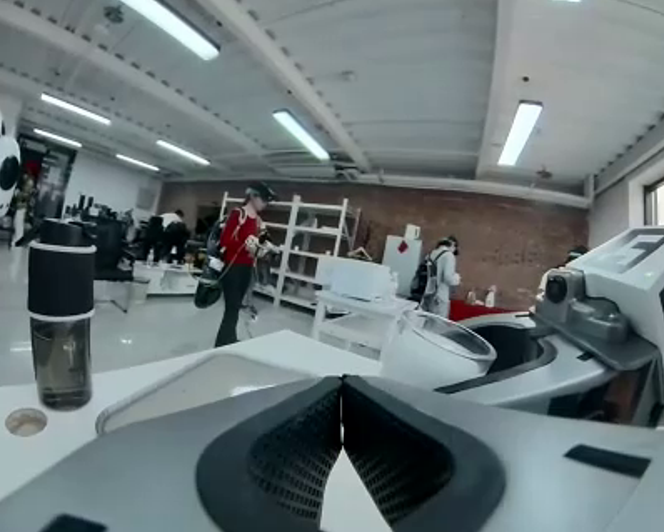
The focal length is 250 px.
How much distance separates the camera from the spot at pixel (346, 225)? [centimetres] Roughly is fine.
455cm
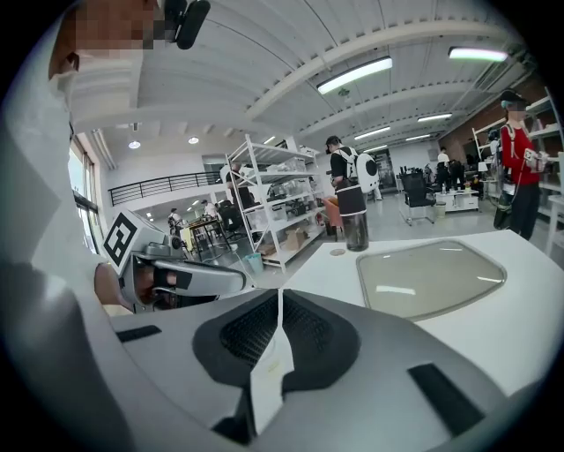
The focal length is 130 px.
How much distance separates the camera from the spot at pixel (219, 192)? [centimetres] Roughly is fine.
832cm
